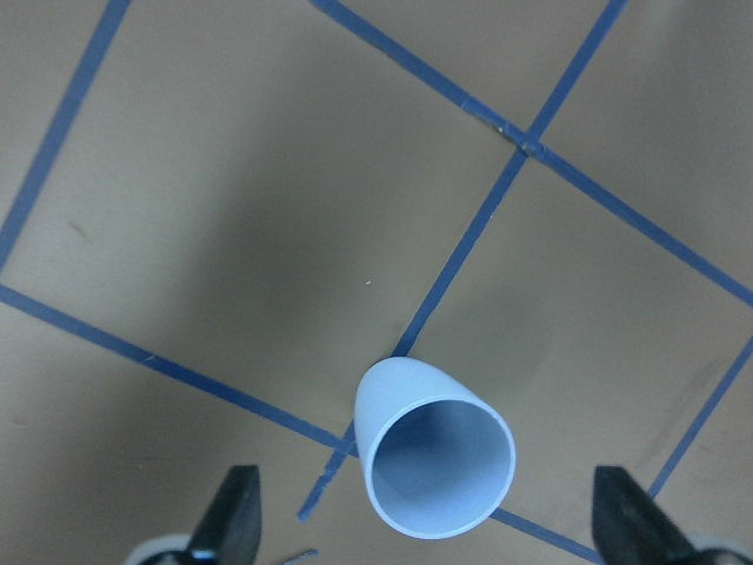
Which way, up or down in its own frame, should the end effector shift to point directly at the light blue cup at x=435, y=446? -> Down
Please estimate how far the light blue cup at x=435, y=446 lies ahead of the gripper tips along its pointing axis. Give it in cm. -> 19.0 cm
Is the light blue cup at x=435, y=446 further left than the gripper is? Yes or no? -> No
